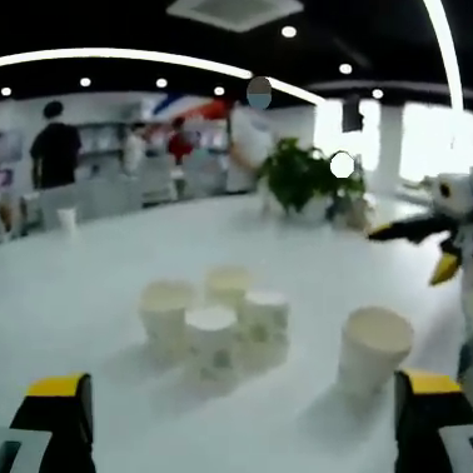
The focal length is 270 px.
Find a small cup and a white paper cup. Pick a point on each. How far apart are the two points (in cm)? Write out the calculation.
Small cup: at (227, 280), depth: about 32.7 cm
White paper cup: at (377, 337), depth: about 20.8 cm
Offset in the image plane: about 14.4 cm
Depth offset = 32.7 - 20.8 = 11.9 cm
Distance = sqrt(offset in the image plane^2 + depth offset^2) = sqrt(14.4^2 + 11.9^2) = 18.7 cm
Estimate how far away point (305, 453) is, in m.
0.189
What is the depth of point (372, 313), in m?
0.240
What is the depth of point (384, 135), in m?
4.252
